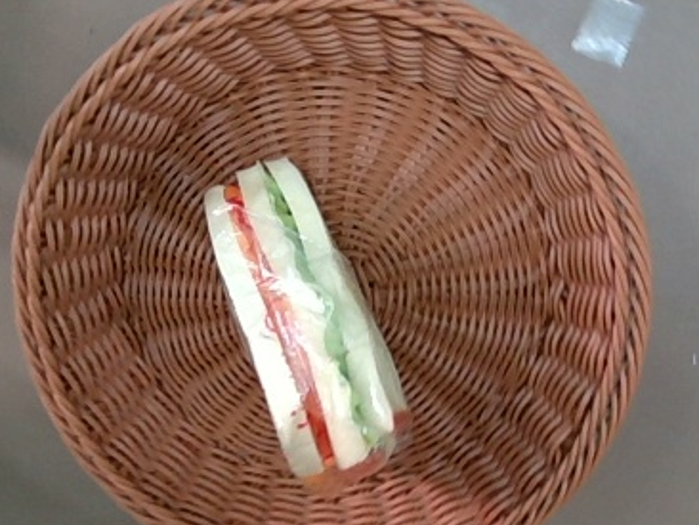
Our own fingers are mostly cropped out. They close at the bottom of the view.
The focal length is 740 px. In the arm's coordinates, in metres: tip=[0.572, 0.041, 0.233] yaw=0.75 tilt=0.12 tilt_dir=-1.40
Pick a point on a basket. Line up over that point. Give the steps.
Basket: at (476, 195)
Going straight down, the gripper lands at: (365, 317)
Gap right in the picture ≈ 0.050 m
Gap up in the picture ≈ 0.040 m
Picture right, in the arm's axes = (cos(yaw), sin(yaw)) = (cos(0.75), sin(0.75)) = (0.732, 0.682)
Picture up, in the arm's axes = (-sin(yaw), cos(yaw)) = (-0.682, 0.732)
Move = gap right × picture right + gap up × picture up = 0.050 × (0.732, 0.682) + 0.040 × (-0.682, 0.732) = (0.009, 0.063) m
Target = tip + move = (0.572, 0.041) + (0.009, 0.063) = (0.581, 0.104) m
Distance to move = √(0.009² + 0.063²) = 0.064 m
Already lined up (within 0.02 m)? 0.064 ≥ 0.02, so no
